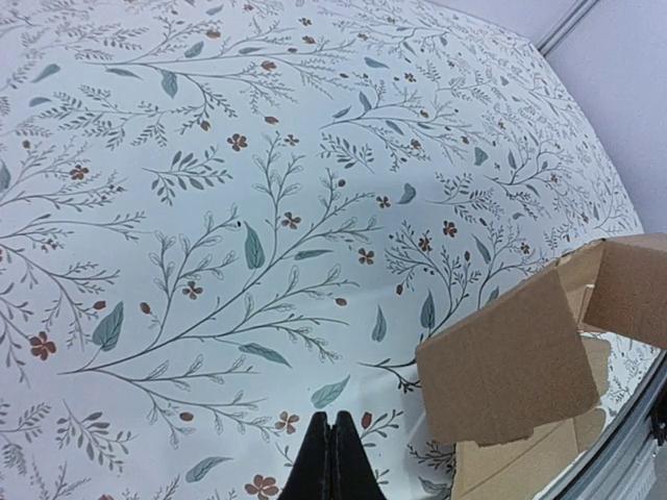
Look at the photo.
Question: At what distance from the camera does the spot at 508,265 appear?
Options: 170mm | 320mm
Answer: 320mm

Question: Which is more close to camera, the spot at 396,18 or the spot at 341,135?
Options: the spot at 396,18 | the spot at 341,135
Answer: the spot at 341,135

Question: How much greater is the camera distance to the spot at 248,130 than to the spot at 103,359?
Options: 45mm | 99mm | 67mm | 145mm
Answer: 99mm

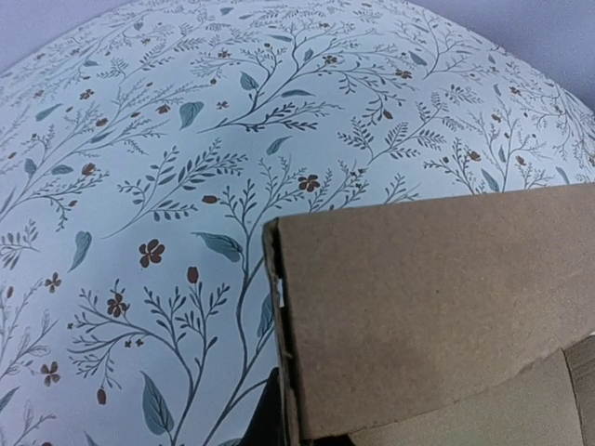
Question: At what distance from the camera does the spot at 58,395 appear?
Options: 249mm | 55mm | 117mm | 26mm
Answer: 117mm

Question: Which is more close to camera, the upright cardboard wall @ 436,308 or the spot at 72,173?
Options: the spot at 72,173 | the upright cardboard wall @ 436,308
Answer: the upright cardboard wall @ 436,308

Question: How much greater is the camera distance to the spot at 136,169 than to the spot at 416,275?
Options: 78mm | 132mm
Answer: 132mm

